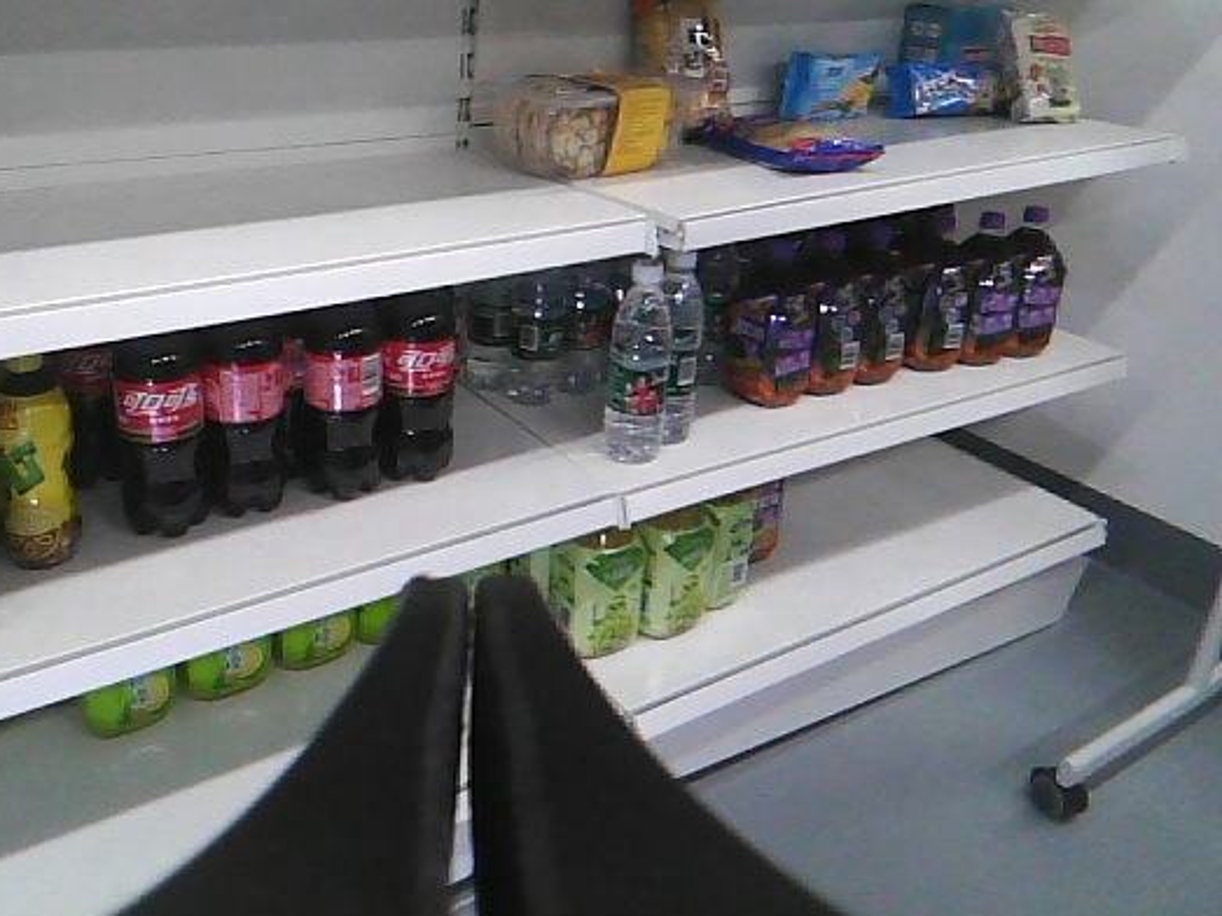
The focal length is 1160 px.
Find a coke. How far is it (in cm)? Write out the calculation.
Pixel: (155, 372)
Edges: (119, 439), (199, 432)
Span in the image = sqrt((199 - 119)^2 + (439 - 432)^2) = 80 px
True span ≈ 6.9 cm
Depth = focal length * true span / span in the image = 1160 * 6.9 / 80 = 100.0 cm
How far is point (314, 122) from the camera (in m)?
1.23
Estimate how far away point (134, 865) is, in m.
1.05
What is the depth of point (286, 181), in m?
1.16
